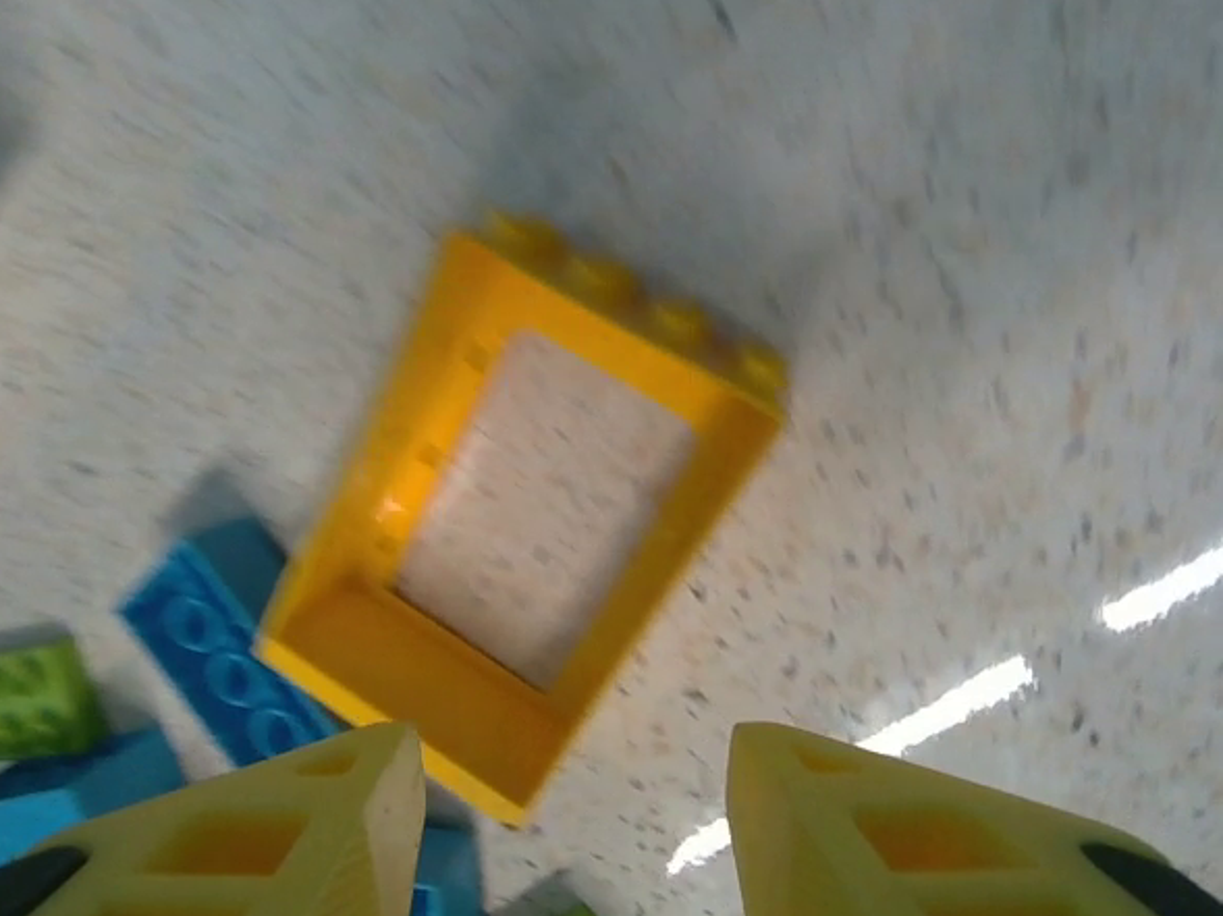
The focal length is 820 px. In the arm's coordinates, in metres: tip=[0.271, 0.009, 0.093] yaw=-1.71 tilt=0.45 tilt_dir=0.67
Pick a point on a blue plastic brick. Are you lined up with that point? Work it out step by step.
Blue plastic brick: pixel (40, 796)
Going straight down, the gripper lands at: (684, 593)
Offset right in the image ~ -0.158 m
Offset up in the image ~ -0.063 m
Image right, in the arm's axes = (cos(yaw), sin(yaw)) = (cos(-1.71), sin(-1.71)) = (-0.139, -0.990)
Image up, in the arm's axes = (-sin(yaw), cos(yaw)) = (0.990, -0.139)
Move = offset right * image right + offset up * image up = -0.158 * (-0.139, -0.990) + (-0.063) * (0.990, -0.139) = (-0.040, 0.165) m
Target = tip + move = (0.271, 0.009) + (-0.040, 0.165) = (0.231, 0.174) m
Length of the move = sqrt((-0.040)**2 + 0.165**2) = 0.170 m
Lined up (within 0.02 m)? 0.170 >= 0.02, so no
